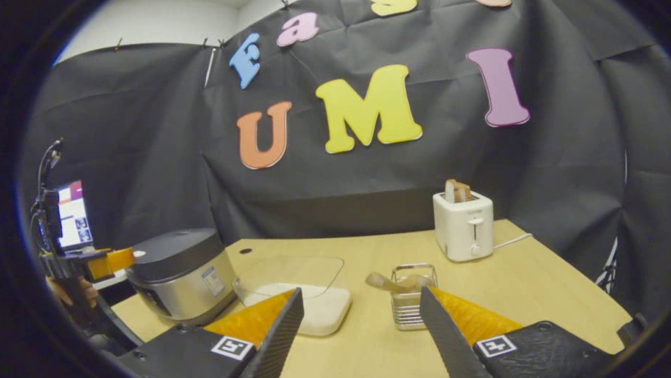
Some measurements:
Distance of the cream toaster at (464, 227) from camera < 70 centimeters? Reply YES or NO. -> YES
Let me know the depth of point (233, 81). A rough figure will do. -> 113 centimeters
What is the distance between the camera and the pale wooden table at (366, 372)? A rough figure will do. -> 22 centimeters
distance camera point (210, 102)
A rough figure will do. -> 117 centimeters
